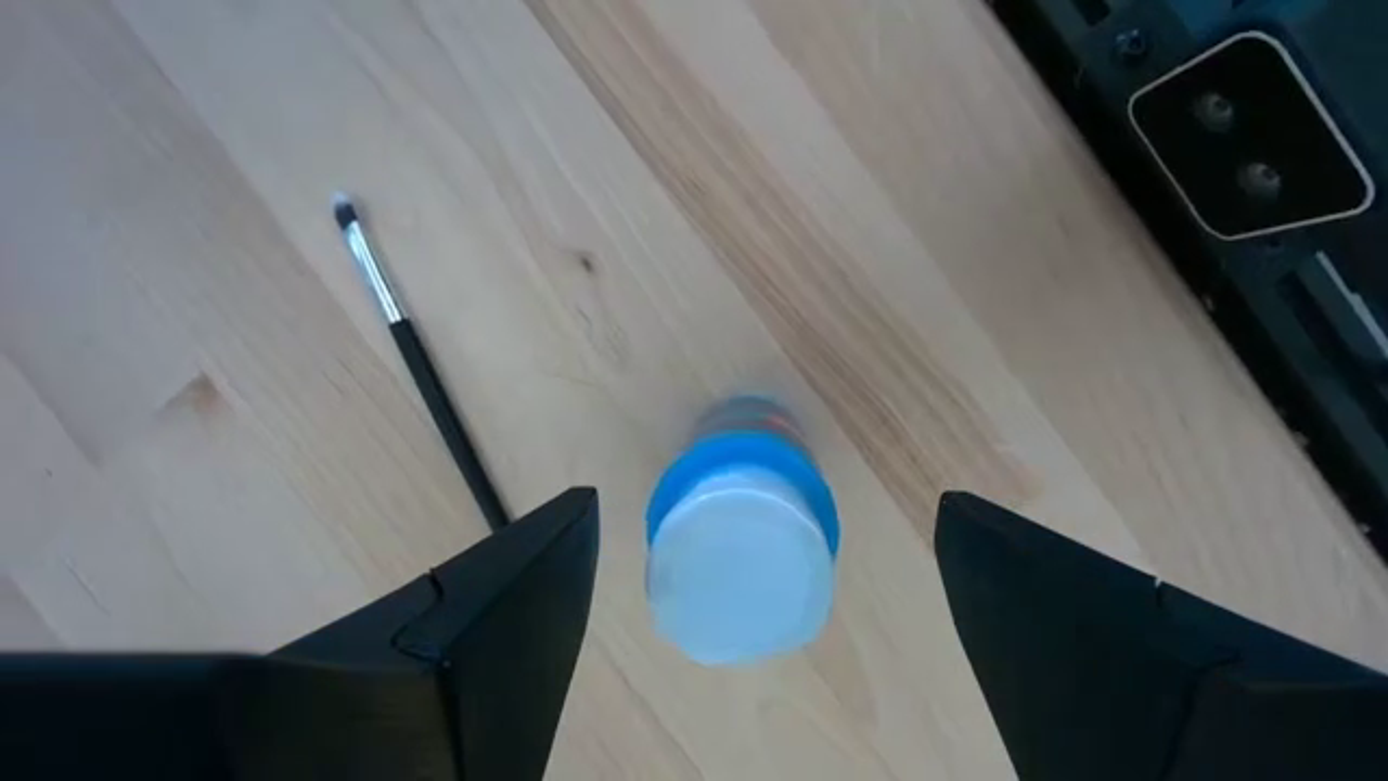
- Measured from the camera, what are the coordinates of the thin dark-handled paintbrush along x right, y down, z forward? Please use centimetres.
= -10.1, -5.2, 19.7
